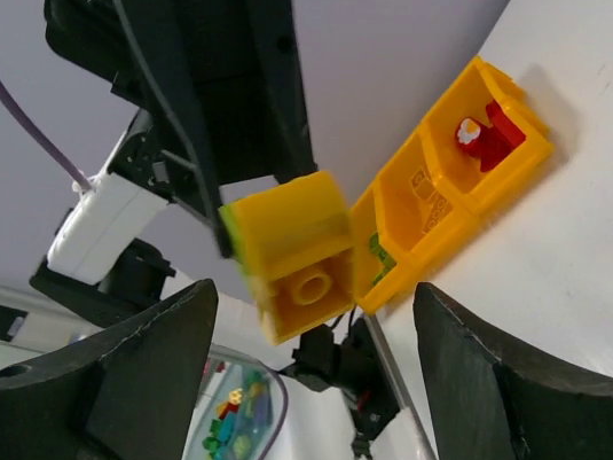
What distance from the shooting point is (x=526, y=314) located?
46.0cm

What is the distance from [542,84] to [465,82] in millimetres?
96

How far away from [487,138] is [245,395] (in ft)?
2.415

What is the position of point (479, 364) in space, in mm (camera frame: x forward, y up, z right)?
(79, -24, 31)

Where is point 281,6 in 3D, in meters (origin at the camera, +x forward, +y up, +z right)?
(0.187, 0.093, -0.010)

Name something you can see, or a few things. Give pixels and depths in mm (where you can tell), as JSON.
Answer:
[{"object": "red brick", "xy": [490, 137], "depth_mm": 578}, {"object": "tray", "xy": [437, 207]}, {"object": "yellow brick", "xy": [298, 254], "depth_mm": 148}]

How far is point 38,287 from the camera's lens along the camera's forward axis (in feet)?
1.500

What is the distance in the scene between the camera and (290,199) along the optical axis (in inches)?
5.91

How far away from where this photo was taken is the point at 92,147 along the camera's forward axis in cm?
74.6

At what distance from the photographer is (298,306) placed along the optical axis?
165 mm

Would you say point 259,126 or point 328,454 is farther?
point 328,454

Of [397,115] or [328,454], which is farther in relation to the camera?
[397,115]

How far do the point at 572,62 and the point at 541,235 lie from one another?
223 mm

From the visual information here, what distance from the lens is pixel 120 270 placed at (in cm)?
49.8

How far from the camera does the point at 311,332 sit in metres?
0.626

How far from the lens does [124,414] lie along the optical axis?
85 millimetres

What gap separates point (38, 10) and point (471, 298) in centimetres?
70.7

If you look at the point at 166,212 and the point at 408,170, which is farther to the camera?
the point at 166,212
